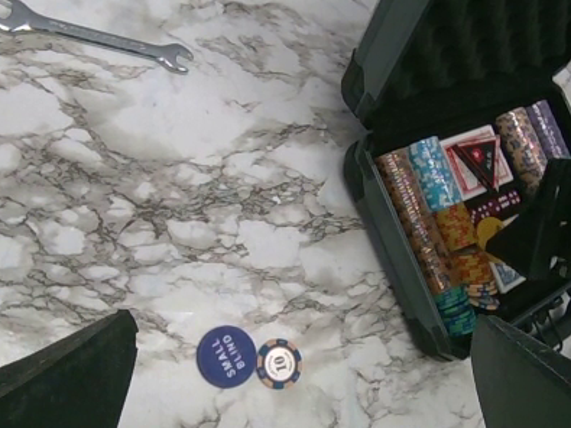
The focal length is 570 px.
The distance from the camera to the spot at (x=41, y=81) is 43.7 centimeters.
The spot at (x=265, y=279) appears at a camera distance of 47.0 centimeters.
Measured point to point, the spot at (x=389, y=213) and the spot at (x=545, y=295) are 20.1 centimeters apart.
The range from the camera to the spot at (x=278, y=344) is 45.6 centimeters.
